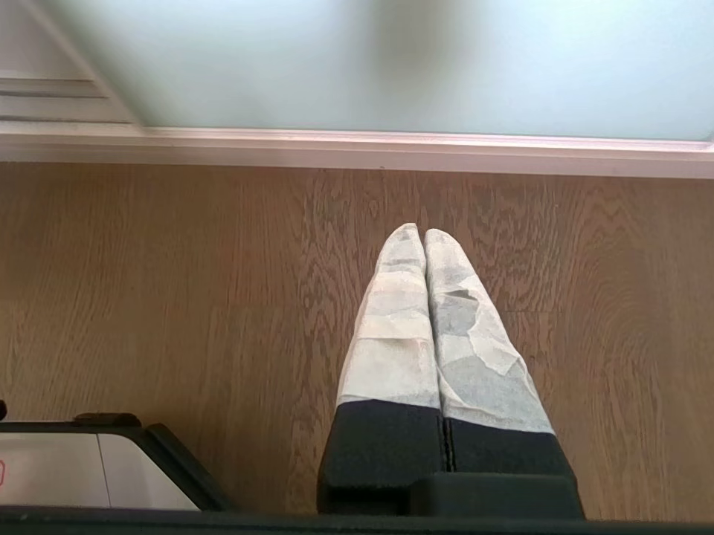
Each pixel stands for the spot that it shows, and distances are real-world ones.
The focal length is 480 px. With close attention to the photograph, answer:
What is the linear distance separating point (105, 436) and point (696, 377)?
0.785 metres

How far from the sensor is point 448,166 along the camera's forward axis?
76.6 centimetres

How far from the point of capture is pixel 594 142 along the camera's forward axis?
0.700 m

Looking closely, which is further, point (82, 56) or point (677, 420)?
point (677, 420)

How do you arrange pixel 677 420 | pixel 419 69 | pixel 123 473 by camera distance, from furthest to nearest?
pixel 677 420 → pixel 419 69 → pixel 123 473

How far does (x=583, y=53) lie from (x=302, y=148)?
0.407 meters

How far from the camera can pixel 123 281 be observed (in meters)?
0.748

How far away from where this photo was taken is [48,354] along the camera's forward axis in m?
0.722

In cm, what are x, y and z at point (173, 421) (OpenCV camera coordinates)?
(-26.2, 22.1, 69.3)

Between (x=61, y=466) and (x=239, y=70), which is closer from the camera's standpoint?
(x=61, y=466)

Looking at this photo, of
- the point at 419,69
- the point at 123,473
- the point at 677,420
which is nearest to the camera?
the point at 123,473

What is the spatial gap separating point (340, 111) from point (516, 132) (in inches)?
10.14

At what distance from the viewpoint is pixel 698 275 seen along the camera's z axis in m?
0.731

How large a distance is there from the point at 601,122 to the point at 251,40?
47.5cm

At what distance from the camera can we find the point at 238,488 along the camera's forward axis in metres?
0.669

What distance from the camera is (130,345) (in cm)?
72.3

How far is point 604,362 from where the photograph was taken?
0.701m

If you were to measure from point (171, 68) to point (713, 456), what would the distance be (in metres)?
0.914

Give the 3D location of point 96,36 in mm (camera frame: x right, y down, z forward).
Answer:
(-288, -255, 536)

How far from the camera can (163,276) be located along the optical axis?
74.8cm

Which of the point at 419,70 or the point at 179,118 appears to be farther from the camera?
the point at 179,118

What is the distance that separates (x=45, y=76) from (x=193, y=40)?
371 millimetres

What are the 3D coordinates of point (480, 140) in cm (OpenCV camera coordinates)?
(18.5, -19.1, 70.8)
